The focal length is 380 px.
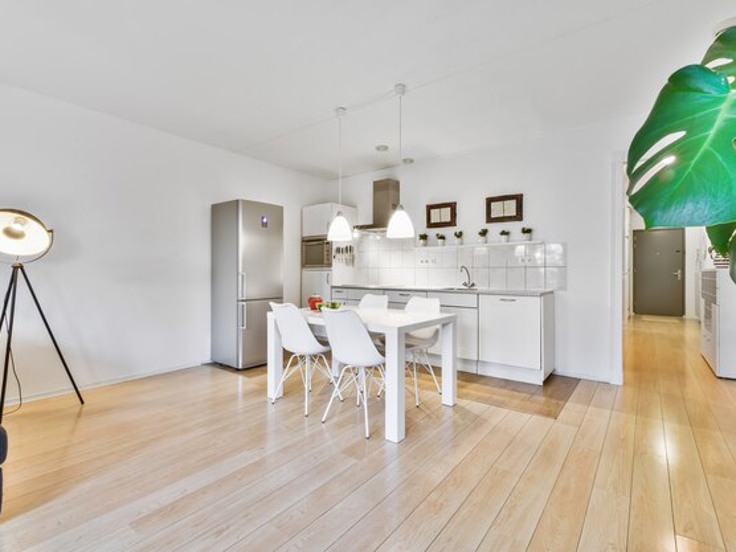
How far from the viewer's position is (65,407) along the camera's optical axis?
3.05 m

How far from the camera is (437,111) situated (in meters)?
3.56

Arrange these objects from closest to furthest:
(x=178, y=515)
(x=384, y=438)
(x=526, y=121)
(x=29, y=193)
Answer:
(x=178, y=515) < (x=384, y=438) < (x=29, y=193) < (x=526, y=121)

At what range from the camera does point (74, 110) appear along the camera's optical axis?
11.1 ft

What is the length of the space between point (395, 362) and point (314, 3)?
7.11 feet

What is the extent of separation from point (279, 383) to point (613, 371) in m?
3.16

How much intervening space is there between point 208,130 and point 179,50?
1506 mm

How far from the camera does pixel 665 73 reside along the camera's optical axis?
2816mm

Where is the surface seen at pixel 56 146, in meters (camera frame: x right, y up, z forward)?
(-2.71, 1.13, 3.30)

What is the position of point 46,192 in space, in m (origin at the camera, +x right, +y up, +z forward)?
(-2.76, 0.72, 3.25)

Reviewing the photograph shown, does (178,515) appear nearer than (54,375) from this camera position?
Yes

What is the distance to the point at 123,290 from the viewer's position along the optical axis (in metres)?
3.75

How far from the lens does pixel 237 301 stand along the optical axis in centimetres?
421

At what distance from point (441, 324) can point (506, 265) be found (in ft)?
5.65

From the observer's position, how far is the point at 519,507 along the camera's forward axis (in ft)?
5.89

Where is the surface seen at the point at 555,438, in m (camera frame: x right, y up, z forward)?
(1.23, -1.07, 2.52)

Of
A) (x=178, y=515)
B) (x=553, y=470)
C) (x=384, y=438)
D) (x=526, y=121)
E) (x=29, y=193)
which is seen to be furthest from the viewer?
(x=526, y=121)

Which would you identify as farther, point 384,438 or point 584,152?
point 584,152

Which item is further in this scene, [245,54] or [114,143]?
[114,143]

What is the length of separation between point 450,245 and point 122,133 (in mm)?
3735

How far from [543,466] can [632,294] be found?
26.7 feet

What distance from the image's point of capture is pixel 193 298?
4338mm

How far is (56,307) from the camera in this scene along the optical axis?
3.31 metres
